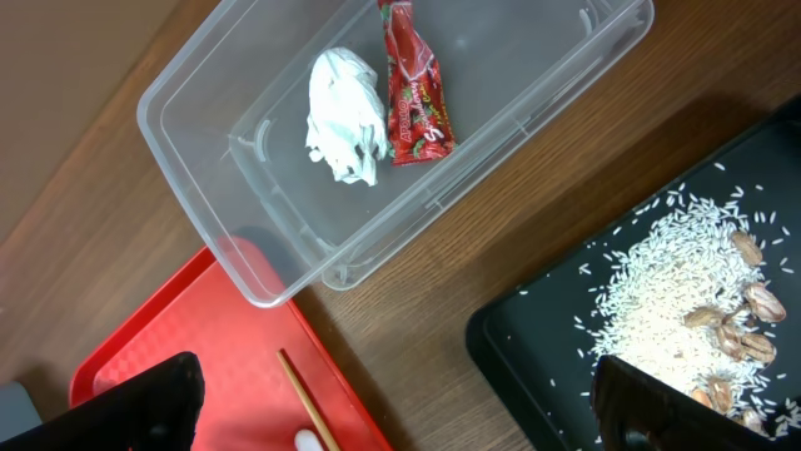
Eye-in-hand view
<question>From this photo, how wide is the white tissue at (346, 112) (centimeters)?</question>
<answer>6.1</answer>
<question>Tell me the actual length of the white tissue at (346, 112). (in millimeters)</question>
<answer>101</answer>
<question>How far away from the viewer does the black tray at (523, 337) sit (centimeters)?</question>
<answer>30.5</answer>
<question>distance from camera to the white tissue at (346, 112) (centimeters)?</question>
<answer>31.9</answer>
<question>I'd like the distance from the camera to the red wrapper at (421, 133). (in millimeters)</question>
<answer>311</answer>
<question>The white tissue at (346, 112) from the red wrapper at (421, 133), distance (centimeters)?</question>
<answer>6.2</answer>
